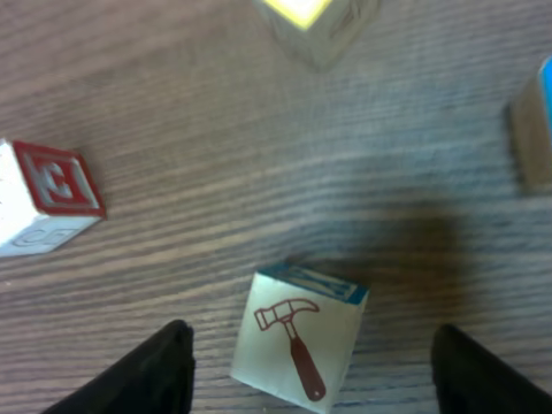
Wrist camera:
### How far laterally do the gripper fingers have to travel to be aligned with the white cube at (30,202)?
left 0.10m

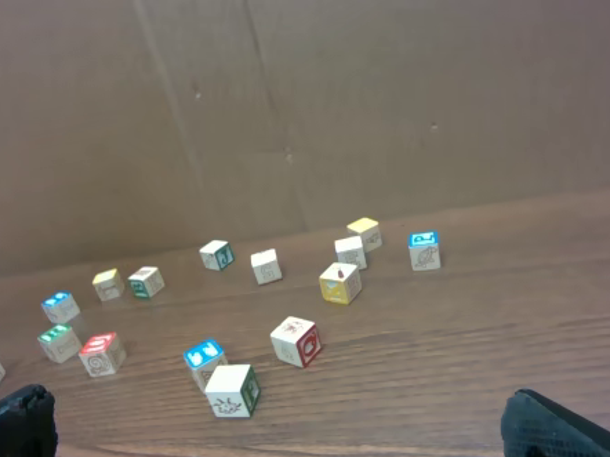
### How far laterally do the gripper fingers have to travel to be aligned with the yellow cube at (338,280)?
right 0.05m

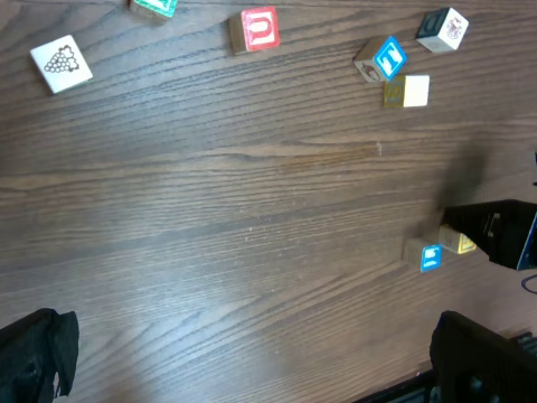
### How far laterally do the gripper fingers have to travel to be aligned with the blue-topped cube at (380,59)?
right 0.13m

